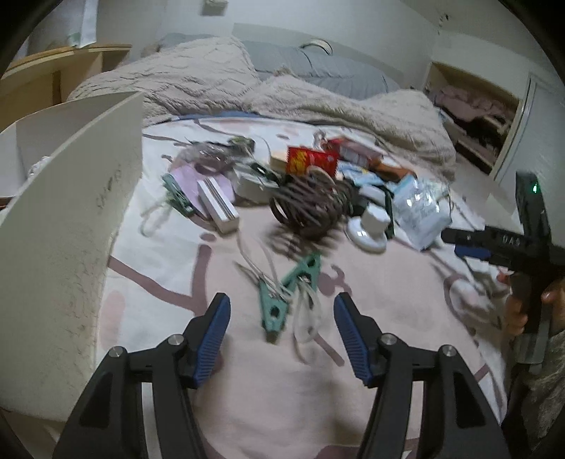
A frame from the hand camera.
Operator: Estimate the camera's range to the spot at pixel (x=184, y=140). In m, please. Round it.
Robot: 0.34 meters.
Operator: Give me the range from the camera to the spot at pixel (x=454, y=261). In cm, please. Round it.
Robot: 23 centimeters.
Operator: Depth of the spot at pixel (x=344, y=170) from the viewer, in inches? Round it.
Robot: 11 inches.
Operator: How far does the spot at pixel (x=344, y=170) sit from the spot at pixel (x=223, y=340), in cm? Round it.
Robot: 26 centimeters.
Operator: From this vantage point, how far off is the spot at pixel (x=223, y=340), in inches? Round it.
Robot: 5 inches.
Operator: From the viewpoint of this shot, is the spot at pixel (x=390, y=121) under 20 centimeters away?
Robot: No.
